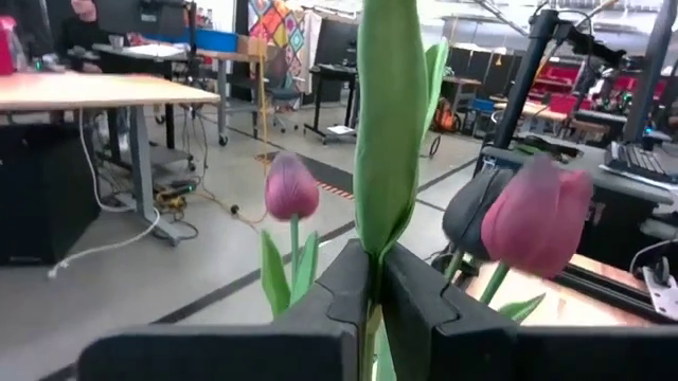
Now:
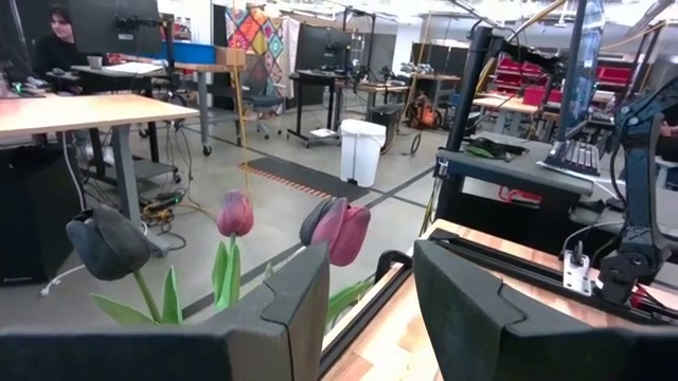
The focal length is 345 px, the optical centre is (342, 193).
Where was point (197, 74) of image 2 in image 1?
[217, 62]
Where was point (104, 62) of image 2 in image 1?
[125, 43]
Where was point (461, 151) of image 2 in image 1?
[510, 149]
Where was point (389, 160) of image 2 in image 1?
hidden
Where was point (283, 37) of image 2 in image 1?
[304, 31]
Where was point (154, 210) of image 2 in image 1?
[167, 197]
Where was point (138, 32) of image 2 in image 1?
[161, 13]
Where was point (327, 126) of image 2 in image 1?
[345, 123]
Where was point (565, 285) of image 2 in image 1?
[657, 309]
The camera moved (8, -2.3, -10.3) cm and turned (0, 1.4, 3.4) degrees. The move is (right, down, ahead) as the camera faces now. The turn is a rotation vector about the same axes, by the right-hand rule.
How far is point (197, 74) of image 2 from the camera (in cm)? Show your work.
In image 1: (217, 62)
Lens distortion: small
Corrected for the turn = (217, 62) rotated by (0, -1.4, -3.4) degrees = (200, 69)
Disparity in y = 69 − 74 = -5 px, too small to triangulate
Estimated depth ≈ 369.4 cm
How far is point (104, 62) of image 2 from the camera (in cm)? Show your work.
In image 1: (125, 43)
Lens distortion: small
Corrected for the turn = (125, 43) rotated by (0, -1.4, -3.4) degrees = (104, 54)
Disparity in y = 54 − 62 = -8 px, too small to triangulate
Estimated depth ≈ 269.7 cm
